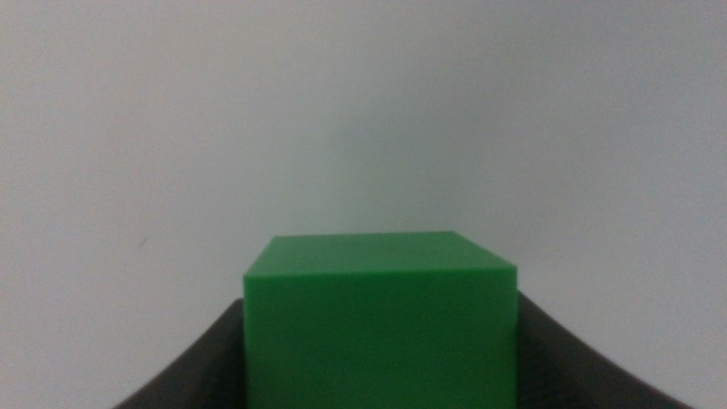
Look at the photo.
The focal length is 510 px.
[INFO] range the green cube at (381, 324) to pixel (90, 117): 0.128 metres.
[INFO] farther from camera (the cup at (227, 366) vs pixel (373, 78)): Not found.
